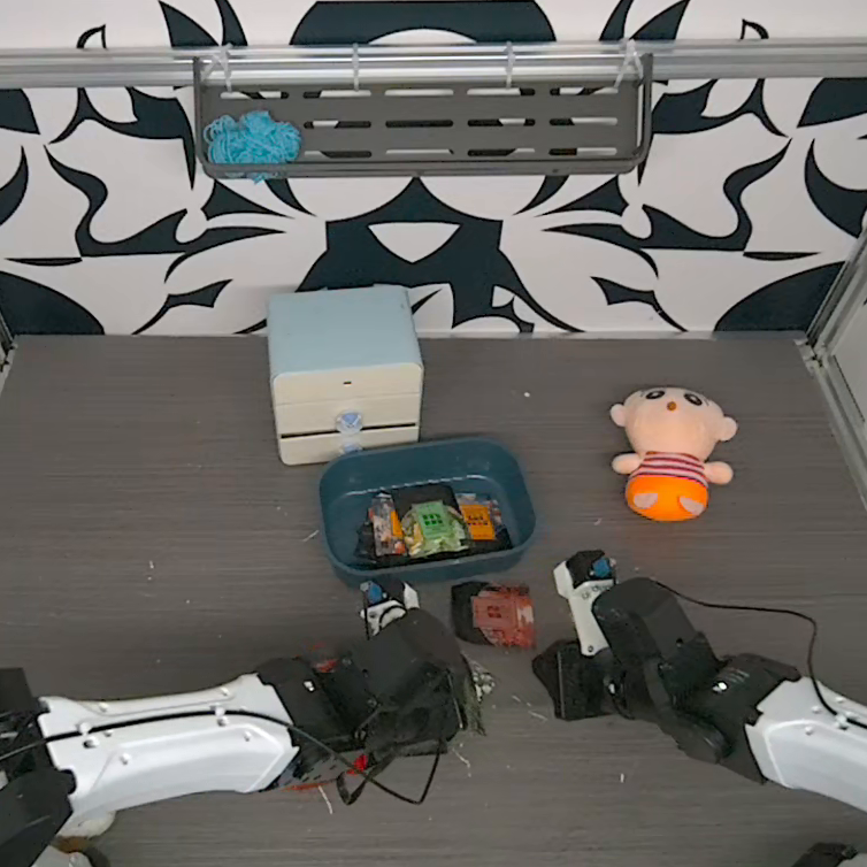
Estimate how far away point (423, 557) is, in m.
0.973
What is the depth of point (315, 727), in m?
0.599
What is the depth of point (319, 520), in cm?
97.1
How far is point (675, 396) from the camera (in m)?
1.044
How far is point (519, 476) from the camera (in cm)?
100.7
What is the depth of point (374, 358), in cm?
98.6
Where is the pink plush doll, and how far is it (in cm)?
(672, 432), 102.6 cm
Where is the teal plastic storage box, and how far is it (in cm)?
(455, 461), 106.1 cm
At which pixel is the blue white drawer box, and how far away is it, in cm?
(347, 361), 98.5 cm
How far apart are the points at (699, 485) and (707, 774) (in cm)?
44.5
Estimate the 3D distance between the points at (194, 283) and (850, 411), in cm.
92.2
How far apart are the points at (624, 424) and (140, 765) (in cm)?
75.8
